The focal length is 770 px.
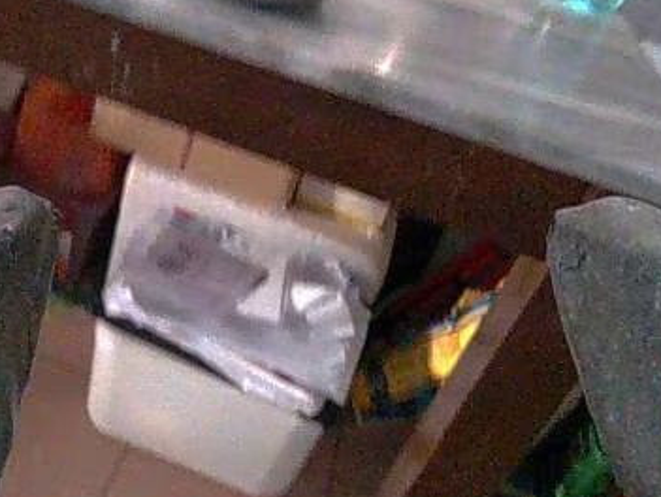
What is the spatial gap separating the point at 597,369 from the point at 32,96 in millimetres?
1103

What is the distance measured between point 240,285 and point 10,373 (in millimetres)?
883

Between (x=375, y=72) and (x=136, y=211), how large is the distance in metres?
0.684

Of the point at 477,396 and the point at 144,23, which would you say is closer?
the point at 144,23

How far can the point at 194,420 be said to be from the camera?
0.975 meters

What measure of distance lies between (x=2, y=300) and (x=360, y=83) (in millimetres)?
386

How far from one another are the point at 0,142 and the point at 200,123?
0.713 metres

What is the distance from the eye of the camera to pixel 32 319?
0.297ft

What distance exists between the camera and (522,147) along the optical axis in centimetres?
45.5

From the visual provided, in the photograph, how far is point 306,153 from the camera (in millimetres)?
514

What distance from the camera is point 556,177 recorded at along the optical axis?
483 mm

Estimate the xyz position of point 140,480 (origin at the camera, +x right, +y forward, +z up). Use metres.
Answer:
(-0.252, 1.006, -0.305)

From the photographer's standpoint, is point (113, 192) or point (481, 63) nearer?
point (481, 63)

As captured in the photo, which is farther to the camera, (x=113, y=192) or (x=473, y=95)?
(x=113, y=192)

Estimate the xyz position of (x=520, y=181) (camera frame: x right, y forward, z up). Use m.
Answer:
(0.119, 0.498, 0.044)

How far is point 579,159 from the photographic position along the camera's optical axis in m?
0.454

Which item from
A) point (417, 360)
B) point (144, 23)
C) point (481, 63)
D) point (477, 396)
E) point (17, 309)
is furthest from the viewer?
point (417, 360)

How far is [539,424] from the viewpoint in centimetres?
60.0

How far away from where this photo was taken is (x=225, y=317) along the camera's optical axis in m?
0.917

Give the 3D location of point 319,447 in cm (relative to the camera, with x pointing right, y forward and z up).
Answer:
(-1.9, 115.0, -28.8)

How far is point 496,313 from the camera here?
23.33 inches

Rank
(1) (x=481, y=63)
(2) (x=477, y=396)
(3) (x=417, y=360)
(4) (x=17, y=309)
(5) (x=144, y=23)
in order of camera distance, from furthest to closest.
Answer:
1. (3) (x=417, y=360)
2. (2) (x=477, y=396)
3. (1) (x=481, y=63)
4. (5) (x=144, y=23)
5. (4) (x=17, y=309)

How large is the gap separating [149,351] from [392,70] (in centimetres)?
57.2
